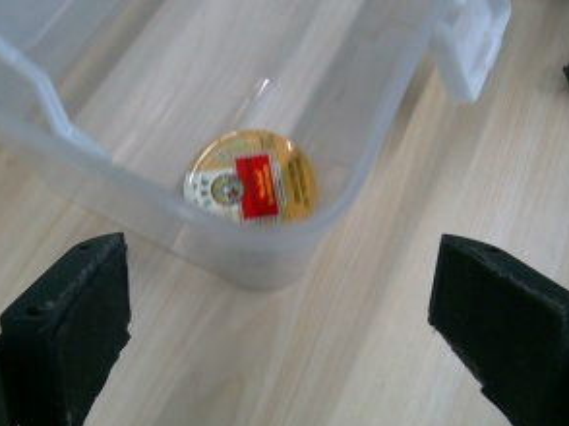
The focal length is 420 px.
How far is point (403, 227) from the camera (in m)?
0.239
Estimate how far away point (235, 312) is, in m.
0.225
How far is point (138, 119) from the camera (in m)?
0.269
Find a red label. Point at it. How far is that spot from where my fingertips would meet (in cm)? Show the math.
Where the fingertips would meet: pixel (282, 256), depth ≈ 11.2 cm
Red label: pixel (250, 179), depth ≈ 22.3 cm
Ahead = object depth - fingertip depth = 22.3 - 11.2 = 11.1 cm
Right of the fingertips ≈ -0.6 cm
Down from the fingertips ≈ -3.4 cm
Distance = sqrt(ahead^2 + right^2 + down^2) = sqrt(11.1^2 + (-0.6)^2 + (-3.4)^2) = 11.6 cm
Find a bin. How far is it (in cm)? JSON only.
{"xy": [153, 59], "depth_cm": 28.5}
